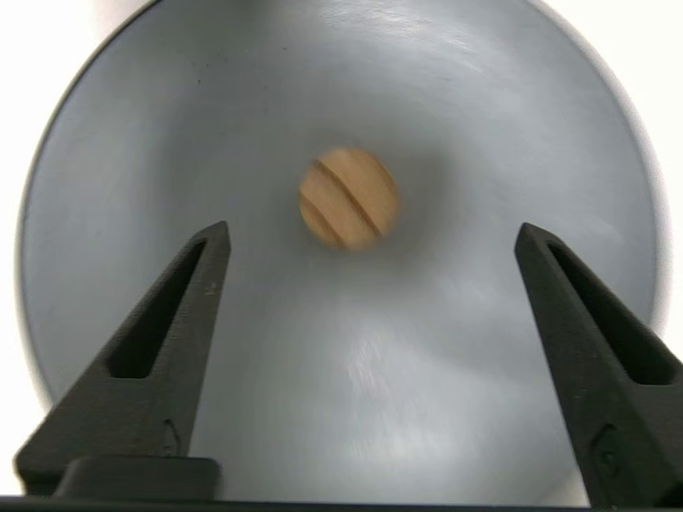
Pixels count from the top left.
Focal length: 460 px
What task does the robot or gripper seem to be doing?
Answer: It seems to be reaching with open jaws to pick something up, or to have just let it go.
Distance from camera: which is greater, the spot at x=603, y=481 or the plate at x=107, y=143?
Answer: The plate at x=107, y=143
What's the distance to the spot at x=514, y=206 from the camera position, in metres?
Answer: 0.198 m
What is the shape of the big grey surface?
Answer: The big grey surface is round.
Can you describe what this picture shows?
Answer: A small round wooden piece with dark grooves sits on a round grey surface, with two dark gripper jaws open on either side.
